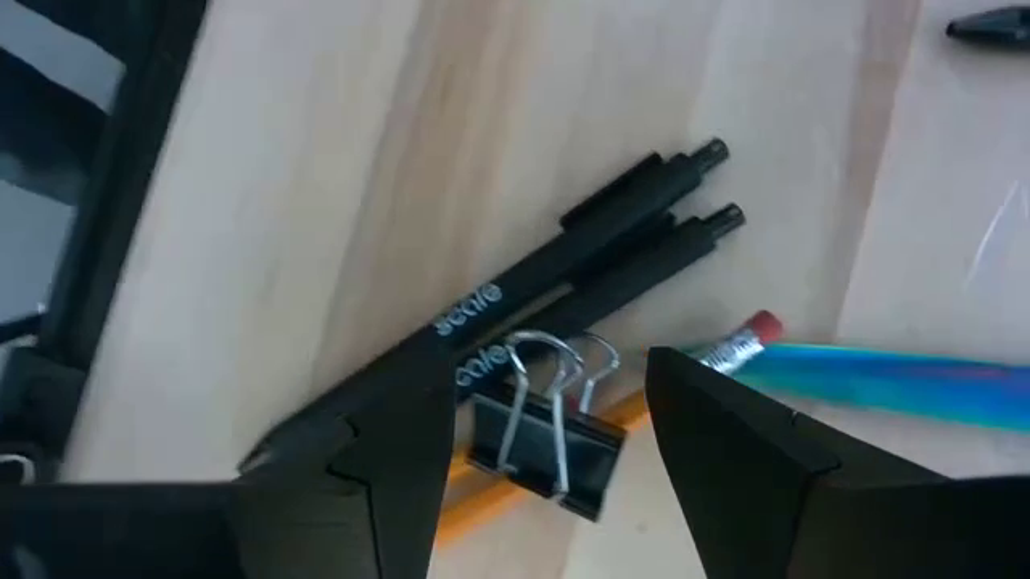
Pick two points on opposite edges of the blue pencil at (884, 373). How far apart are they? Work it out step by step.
Physical size: about 1.2 cm
Edges: (881, 407), (887, 353)
Apparent size = sqrt((887 - 881)^2 + (407 - 353)^2) = 54 px
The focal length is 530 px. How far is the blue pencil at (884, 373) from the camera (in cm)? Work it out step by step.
Depth = focal length * physical size / apparent size = 530 * 1.2 / 54 = 11.8 cm
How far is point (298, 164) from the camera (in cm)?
14.2
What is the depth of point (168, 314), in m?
0.146
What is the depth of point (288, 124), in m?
0.143
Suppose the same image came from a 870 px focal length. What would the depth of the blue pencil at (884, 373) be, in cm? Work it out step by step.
Depth = focal length * physical size / apparent size = 870 * 1.2 / 54 = 19.3 cm
